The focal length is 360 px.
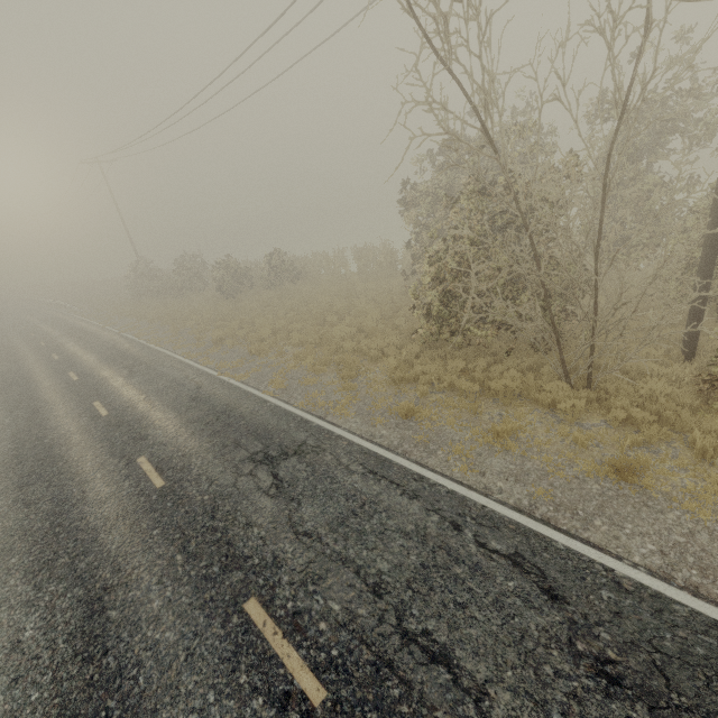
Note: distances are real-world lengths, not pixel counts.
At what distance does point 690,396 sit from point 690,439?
1261 millimetres

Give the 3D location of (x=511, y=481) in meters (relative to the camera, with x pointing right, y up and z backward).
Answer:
(2.82, -2.28, -6.65)

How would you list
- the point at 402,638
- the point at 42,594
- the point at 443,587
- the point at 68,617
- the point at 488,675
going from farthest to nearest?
the point at 42,594, the point at 68,617, the point at 443,587, the point at 402,638, the point at 488,675

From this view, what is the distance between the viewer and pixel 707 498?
219 inches

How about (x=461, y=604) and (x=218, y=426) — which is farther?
(x=218, y=426)

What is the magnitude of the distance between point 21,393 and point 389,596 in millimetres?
19344

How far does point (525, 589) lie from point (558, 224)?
253 inches

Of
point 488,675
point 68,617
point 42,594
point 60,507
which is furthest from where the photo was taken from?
point 60,507

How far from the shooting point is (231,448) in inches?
354

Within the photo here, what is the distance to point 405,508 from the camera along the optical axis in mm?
6328

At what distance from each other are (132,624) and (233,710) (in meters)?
2.28

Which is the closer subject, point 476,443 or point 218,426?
point 476,443

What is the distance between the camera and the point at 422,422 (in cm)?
877

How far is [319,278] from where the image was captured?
83.1ft

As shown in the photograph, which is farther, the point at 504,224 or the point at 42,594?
the point at 504,224

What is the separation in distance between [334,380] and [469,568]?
7.11m

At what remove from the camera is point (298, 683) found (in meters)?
4.29

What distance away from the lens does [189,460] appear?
29.1 feet

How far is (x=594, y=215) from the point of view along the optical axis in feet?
23.2

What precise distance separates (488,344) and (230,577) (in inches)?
342

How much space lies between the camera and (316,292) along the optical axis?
71.9 ft
